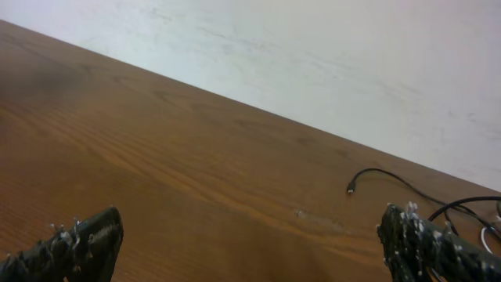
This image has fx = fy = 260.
Query: whats the distance to the wooden side board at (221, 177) from the gripper fingers
Answer in inches.
Result: 11
